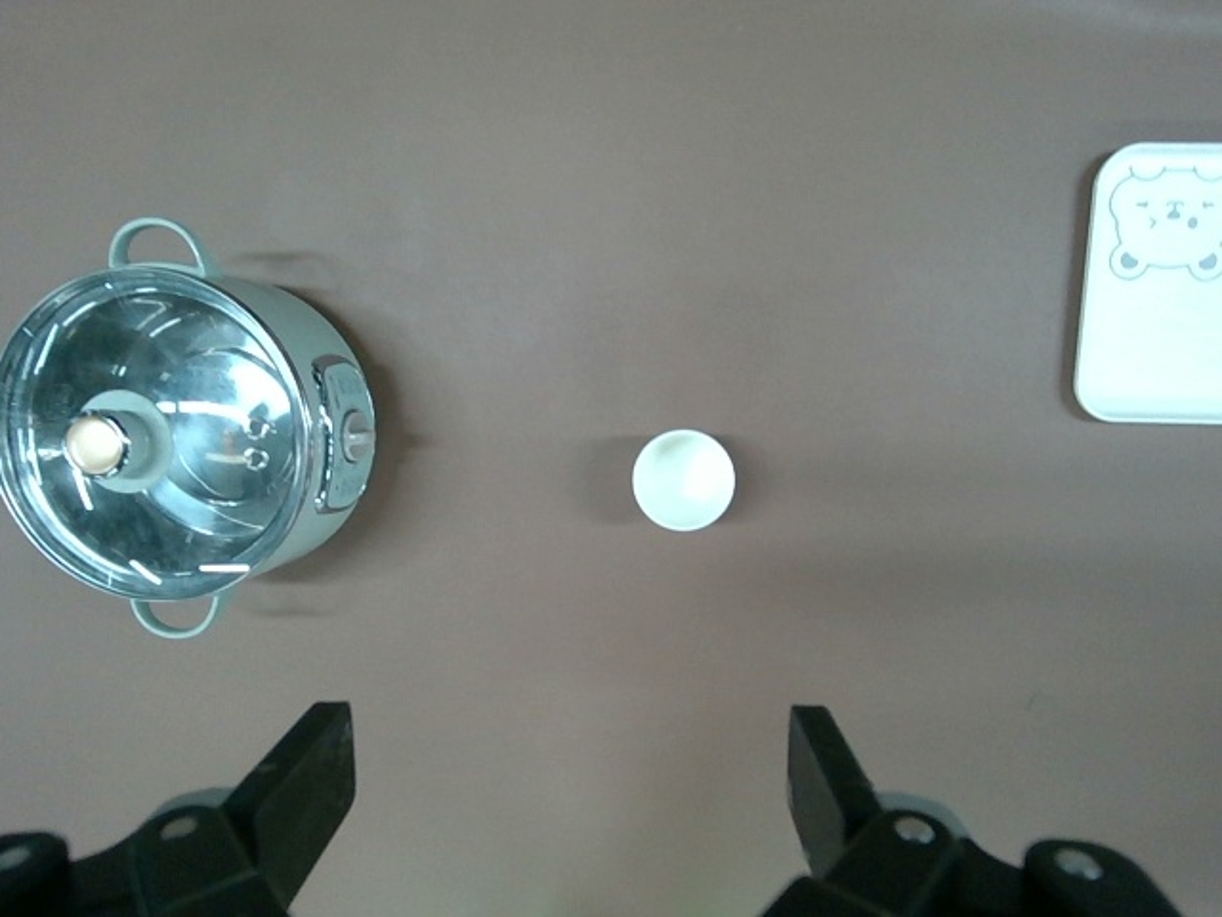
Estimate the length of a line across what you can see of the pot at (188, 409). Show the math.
Real size: about 26.6 cm
Opposite edges: (48, 556), (302, 302)
Size in the image = sqrt((302 - 48)^2 + (556 - 302)^2) = 359 px
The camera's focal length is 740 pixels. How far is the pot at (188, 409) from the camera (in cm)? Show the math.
Depth = focal length * real size / size in the image = 740 * 26.6 / 359 = 54.8 cm
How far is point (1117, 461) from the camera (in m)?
0.62
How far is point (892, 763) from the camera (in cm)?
66.6
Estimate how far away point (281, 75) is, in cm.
62.1
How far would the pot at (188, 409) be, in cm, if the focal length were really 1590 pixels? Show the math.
Depth = focal length * real size / size in the image = 1590 * 26.6 / 359 = 117.8 cm
